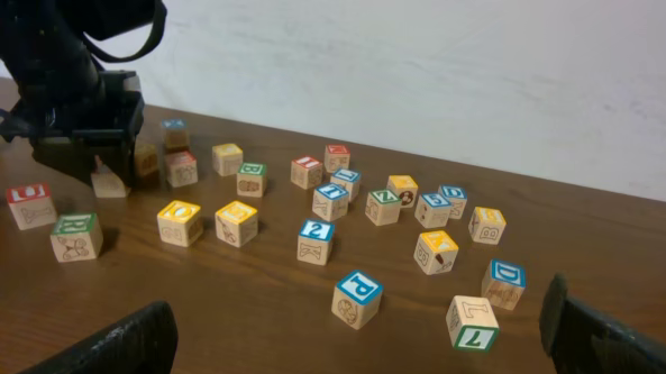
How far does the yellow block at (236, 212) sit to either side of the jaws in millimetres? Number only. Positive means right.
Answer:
-120
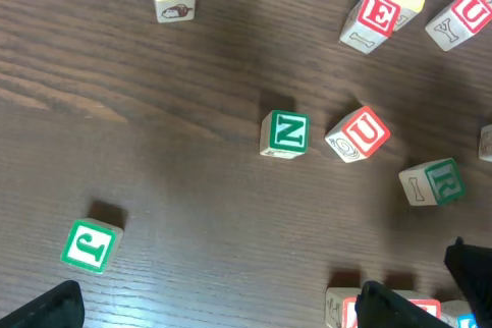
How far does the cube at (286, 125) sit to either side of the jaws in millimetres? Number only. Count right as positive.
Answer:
51
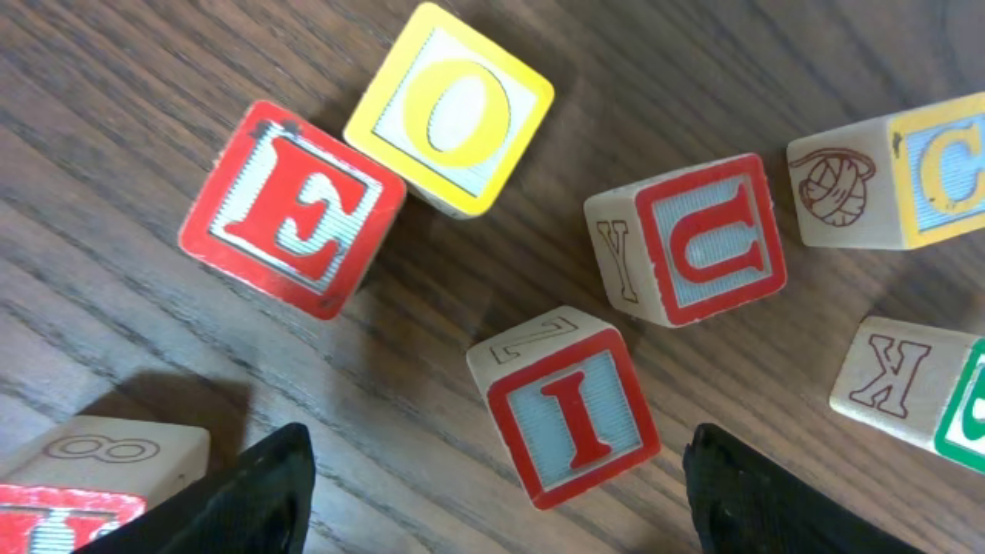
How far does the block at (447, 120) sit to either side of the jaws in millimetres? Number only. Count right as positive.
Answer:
-8
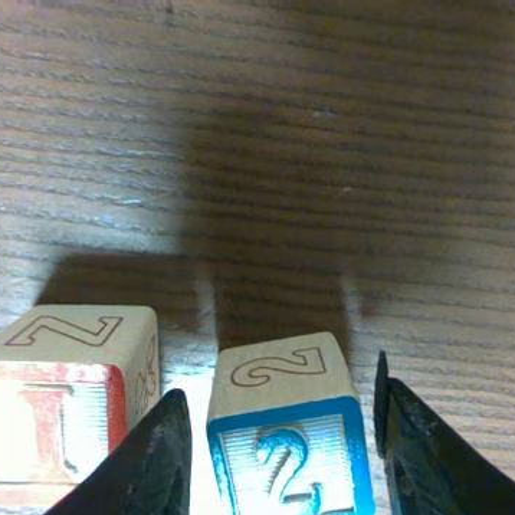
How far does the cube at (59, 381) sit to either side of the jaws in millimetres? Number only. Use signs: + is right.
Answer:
-38
